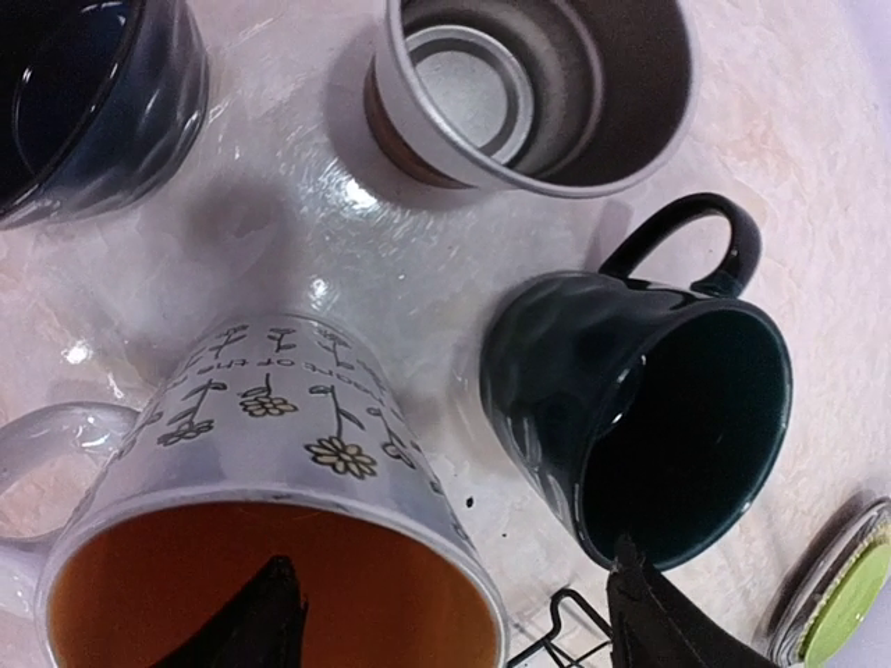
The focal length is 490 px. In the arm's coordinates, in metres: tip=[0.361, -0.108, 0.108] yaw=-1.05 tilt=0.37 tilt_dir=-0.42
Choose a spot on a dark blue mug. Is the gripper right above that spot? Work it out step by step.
Dark blue mug: pixel (63, 73)
Where the gripper would land: (453, 578)
Offset right in the picture ≈ -0.110 m
Offset up in the picture ≈ 0.137 m
Picture right, in the arm's axes = (cos(yaw), sin(yaw)) = (cos(-1.05), sin(-1.05)) = (0.498, -0.867)
Picture up, in the arm's axes = (-sin(yaw), cos(yaw)) = (0.867, 0.498)
Move = offset right * picture right + offset up * picture up = -0.110 * (0.498, -0.867) + 0.137 * (0.867, 0.498) = (0.064, 0.164) m
Target = tip + move = (0.361, -0.108) + (0.064, 0.164) = (0.425, 0.056) m
Length of the move = sqrt(0.064^2 + 0.164^2) = 0.176 m
Lined up (within 0.02 m)? 0.176 >= 0.02, so no
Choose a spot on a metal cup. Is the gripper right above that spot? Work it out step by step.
Metal cup: pixel (558, 98)
Where the gripper would land: (453, 578)
Offset right in the picture ≈ 0.067 m
Offset up in the picture ≈ 0.115 m
Picture right, in the arm's axes = (cos(yaw), sin(yaw)) = (cos(-1.05), sin(-1.05)) = (0.498, -0.867)
Picture up, in the arm's axes = (-sin(yaw), cos(yaw)) = (0.867, 0.498)
Move = offset right * picture right + offset up * picture up = 0.067 * (0.498, -0.867) + 0.115 * (0.867, 0.498) = (0.133, -0.001) m
Target = tip + move = (0.361, -0.108) + (0.133, -0.001) = (0.494, -0.109) m
Length of the move = sqrt(0.133^2 + (-0.001)^2) = 0.133 m
Lined up (within 0.02 m)? 0.133 >= 0.02, so no
